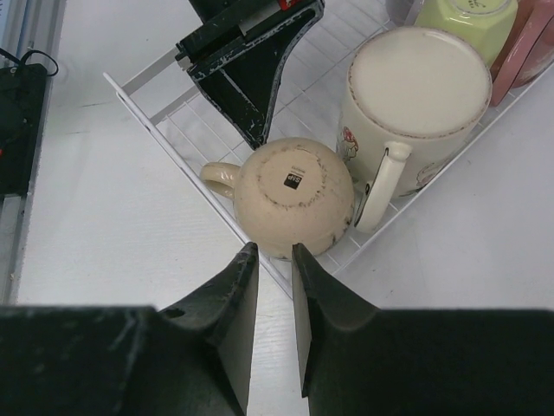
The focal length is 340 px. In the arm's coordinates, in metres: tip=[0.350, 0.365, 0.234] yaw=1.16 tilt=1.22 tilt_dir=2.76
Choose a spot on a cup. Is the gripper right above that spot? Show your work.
Cup: at (483, 22)
Going straight down, the gripper lands at: (292, 295)
Error right in the picture ≈ 0.154 m
Error up in the picture ≈ 0.186 m
Picture right, in the arm's axes = (cos(yaw), sin(yaw)) = (cos(1.16), sin(1.16)) = (0.399, 0.917)
Picture up, in the arm's axes = (-sin(yaw), cos(yaw)) = (-0.917, 0.399)
Move = error right · picture right + error up · picture up = 0.154 · (0.399, 0.917) + 0.186 · (-0.917, 0.399) = (-0.109, 0.215) m
Goal = tip + move = (0.350, 0.365) + (-0.109, 0.215) = (0.241, 0.580) m
Length of the move = √((-0.109)² + 0.215²) = 0.241 m
Lined up (within 0.02 m)? 0.241 ≥ 0.02, so no
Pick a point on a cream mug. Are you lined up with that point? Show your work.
Cream mug: at (420, 86)
Going straight down, the gripper lands at: (292, 295)
Error right in the picture ≈ 0.099 m
Error up in the picture ≈ 0.130 m
Picture right, in the arm's axes = (cos(yaw), sin(yaw)) = (cos(1.16), sin(1.16)) = (0.399, 0.917)
Picture up, in the arm's axes = (-sin(yaw), cos(yaw)) = (-0.917, 0.399)
Move = error right · picture right + error up · picture up = 0.099 · (0.399, 0.917) + 0.130 · (-0.917, 0.399) = (-0.080, 0.143) m
Goal = tip + move = (0.350, 0.365) + (-0.080, 0.143) = (0.270, 0.508) m
Length of the move = √((-0.080)² + 0.143²) = 0.164 m
Lined up (within 0.02 m)? 0.164 ≥ 0.02, so no
